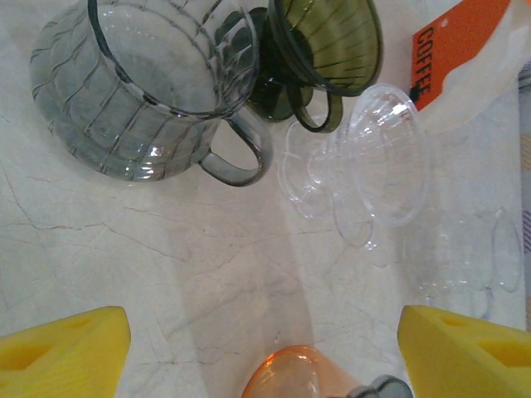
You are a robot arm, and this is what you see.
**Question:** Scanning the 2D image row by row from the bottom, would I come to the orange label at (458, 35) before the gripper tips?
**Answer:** No.

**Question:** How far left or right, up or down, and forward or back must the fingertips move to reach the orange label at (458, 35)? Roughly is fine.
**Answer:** Shift 23 cm right, 8 cm up and 34 cm forward.

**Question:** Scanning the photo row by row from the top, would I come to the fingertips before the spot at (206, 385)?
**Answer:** Yes.

